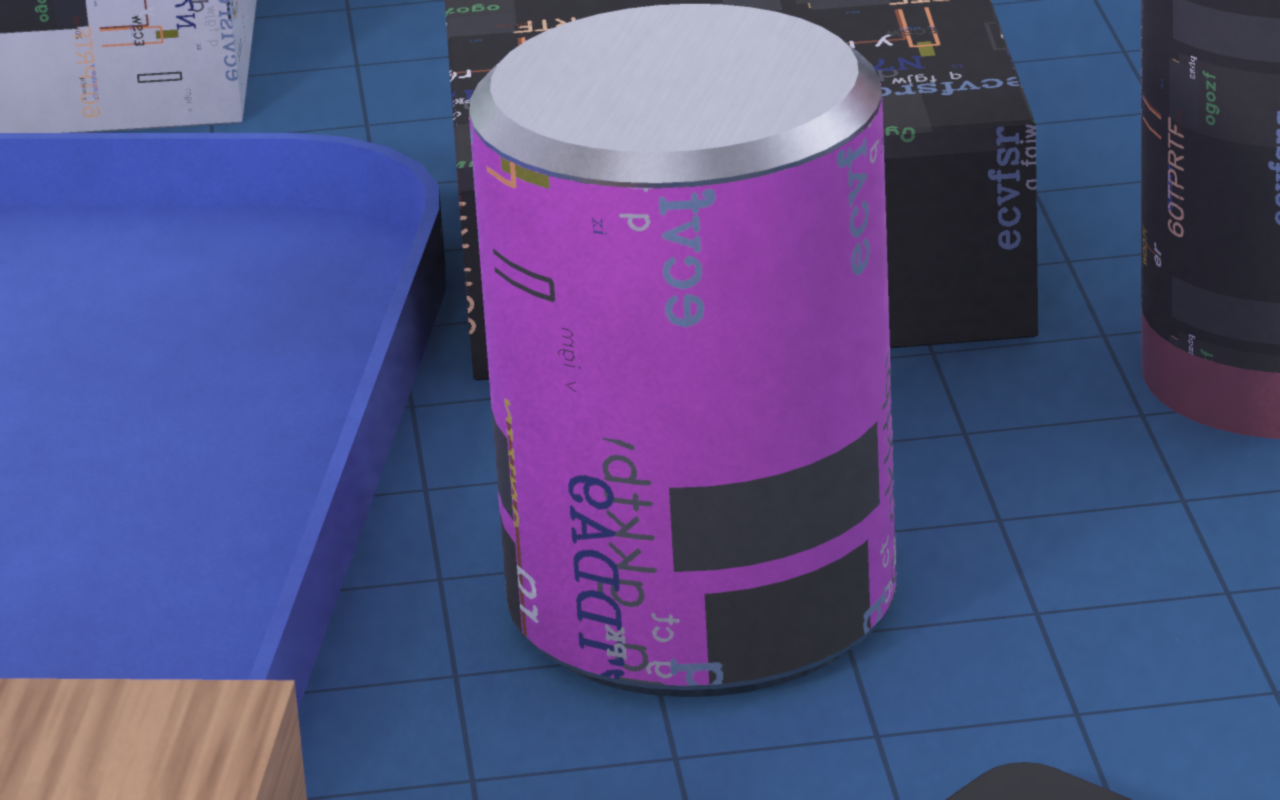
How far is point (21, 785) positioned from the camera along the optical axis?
67.7cm

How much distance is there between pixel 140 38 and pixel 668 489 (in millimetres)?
301

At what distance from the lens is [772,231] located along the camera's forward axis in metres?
0.763

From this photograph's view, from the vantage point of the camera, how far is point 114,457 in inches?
35.29

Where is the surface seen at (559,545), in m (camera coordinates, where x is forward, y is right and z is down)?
(0.799, -0.015, 0.026)

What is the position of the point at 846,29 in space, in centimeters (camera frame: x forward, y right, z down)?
(95.2, 4.5, -8.0)

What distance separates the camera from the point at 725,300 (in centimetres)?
76.6

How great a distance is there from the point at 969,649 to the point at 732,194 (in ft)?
0.365

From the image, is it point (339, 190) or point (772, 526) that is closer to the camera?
point (772, 526)

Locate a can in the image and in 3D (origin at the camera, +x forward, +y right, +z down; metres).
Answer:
(688, 345), at (0.769, 0.008, -0.010)

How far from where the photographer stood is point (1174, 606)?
82.7 centimetres

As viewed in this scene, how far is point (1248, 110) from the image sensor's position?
852 mm

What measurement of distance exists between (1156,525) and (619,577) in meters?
0.121

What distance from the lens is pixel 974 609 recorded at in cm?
83.0

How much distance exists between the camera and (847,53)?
79.0cm

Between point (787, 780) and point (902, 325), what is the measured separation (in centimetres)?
16.8

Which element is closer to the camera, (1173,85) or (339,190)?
(1173,85)

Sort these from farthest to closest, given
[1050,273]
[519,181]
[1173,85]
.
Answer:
[1050,273] → [1173,85] → [519,181]
